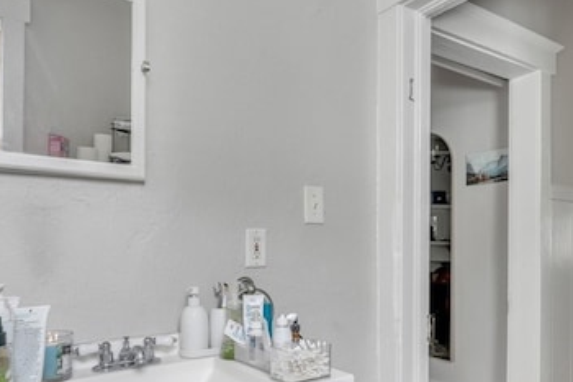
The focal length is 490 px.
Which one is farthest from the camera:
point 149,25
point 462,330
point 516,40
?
point 462,330

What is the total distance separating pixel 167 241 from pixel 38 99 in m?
0.46

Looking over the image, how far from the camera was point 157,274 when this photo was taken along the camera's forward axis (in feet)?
4.28

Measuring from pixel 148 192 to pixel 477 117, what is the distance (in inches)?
93.1

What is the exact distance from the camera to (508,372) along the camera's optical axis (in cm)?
234

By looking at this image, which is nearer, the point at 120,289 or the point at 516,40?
the point at 120,289

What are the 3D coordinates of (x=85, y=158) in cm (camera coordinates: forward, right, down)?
(122, -49, -7)

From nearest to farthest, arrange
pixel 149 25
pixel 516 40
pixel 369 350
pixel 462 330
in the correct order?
1. pixel 149 25
2. pixel 369 350
3. pixel 516 40
4. pixel 462 330

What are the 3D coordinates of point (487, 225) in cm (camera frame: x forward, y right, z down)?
(292, 122, 22)

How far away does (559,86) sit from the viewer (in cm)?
245

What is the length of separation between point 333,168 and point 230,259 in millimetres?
493

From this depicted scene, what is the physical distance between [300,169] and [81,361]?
0.85 meters

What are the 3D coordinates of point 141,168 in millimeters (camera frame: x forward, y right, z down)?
(1286, -373, -53)

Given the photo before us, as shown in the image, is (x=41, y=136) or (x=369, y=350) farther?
(x=369, y=350)

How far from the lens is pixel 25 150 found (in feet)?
3.77

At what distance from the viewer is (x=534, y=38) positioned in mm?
2316

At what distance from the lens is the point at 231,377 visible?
3.80 feet

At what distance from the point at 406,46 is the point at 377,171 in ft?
1.42

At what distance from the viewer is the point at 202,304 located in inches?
53.6

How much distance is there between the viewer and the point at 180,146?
1.38m

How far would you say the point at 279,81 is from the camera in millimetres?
1593

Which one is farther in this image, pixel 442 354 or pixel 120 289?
pixel 442 354

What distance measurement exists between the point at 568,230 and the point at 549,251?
0.78ft
